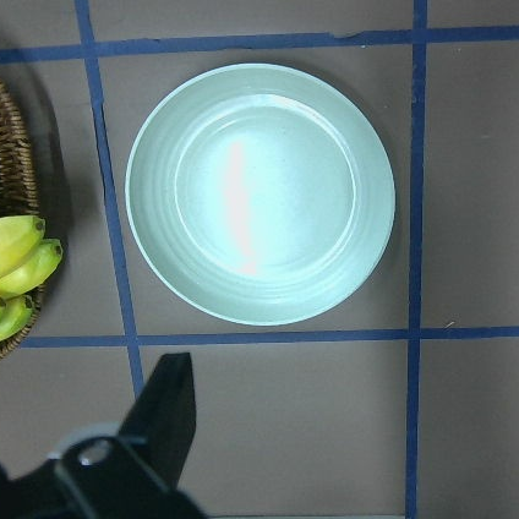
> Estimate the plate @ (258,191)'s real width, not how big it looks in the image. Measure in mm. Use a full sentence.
The plate @ (258,191) is roughly 197 millimeters across.
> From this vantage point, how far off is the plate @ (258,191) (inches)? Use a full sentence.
The plate @ (258,191) sits 17.2 inches from the camera.
